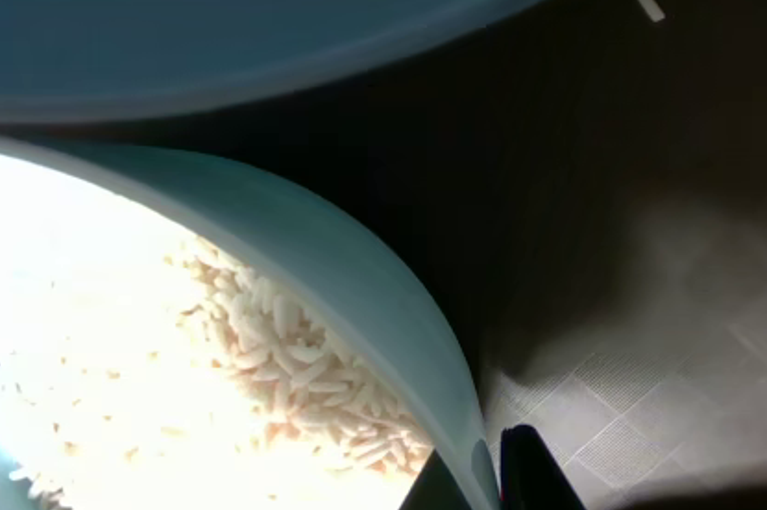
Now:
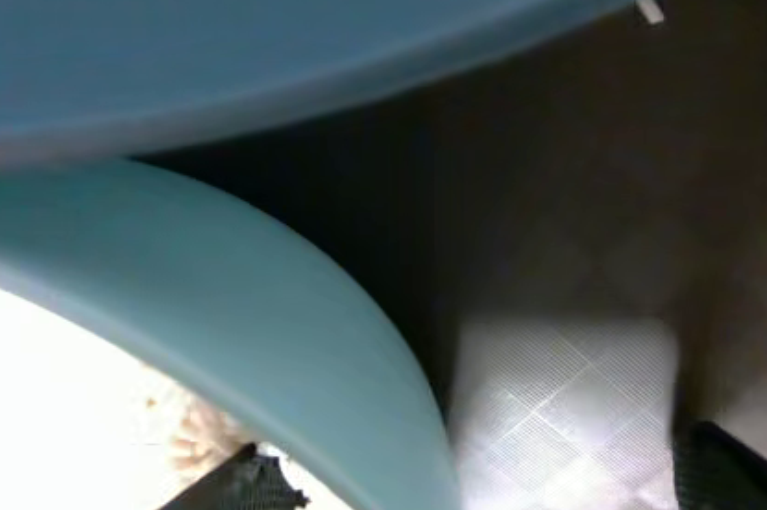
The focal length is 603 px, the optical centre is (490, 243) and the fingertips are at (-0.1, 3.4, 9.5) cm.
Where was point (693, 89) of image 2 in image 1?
[698, 76]
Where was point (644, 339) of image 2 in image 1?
[671, 306]
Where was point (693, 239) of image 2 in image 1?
[709, 212]
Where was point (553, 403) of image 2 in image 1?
[588, 366]
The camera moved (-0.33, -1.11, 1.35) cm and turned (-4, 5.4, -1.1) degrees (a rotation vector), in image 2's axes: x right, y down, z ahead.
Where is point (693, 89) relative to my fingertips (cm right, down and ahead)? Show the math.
Same point in image 1: (698, 76)
Lens distortion: small
With the camera's turn undone = (698, 76) rotated by (4, -5.4, 1.1) degrees = (643, 39)
Parallax in x = 643 − 693 = -50 px
Pixels from centre = 643 − 490 = 153 px
Depth = (focal length × move right − pixels from centre × move ahead) ÷ parallax = (603 × (-0.33) − 153 × 1.35) ÷ (-50) = (-198.99 − 206.55) ÷ (-50) = -405.54 ÷ (-50) = 8.1 cm
Right of the camera = (x − centre x) × depth ÷ focal length = (693 − 490) × 8.1 ÷ 603 = 2.7 cm
Down from the camera = (y − centre y) × depth ÷ focal length = (89 − 243) × 8.1 ÷ 603 = -2.1 cm
From the fingertips = (right, down, depth) − fingertips = (2.7, -2.1, 8.1) − (-0.1, 3.4, 9.5) = (2.8, -5.5, -1.4) cm
Between the fingers? no
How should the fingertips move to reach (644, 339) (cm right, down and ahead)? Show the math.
Same point in image 1: (671, 306)
Lens distortion: small
With the camera's turn undone = (671, 306) rotated by (4, -5.4, 1.1) degrees = (609, 266)
Parallax in y = 266 − 339 = -73 px
Pixels from centre = 266 − 243 = 23 px
Depth = (focal length × move down − pixels from centre × move ahead) ÷ parallax = (603 × (-1.11) − 23 × 1.35) ÷ (-73) = (-669.33 − 31.05) ÷ (-73) = -700.38 ÷ (-73) = 9.6 cm
Right of the camera = (x − centre x) × depth ÷ focal length = (644 − 490) × 9.6 ÷ 603 = 2.5 cm
Down from the camera = (y − centre y) × depth ÷ focal length = (339 − 243) × 9.6 ÷ 603 = 1.5 cm
From the fingertips = (right, down, depth) − fingertips = (2.5, 1.5, 9.6) − (-0.1, 3.4, 9.5) = (2.6, -1.9, 0.1) cm
Between the fingers? maybe
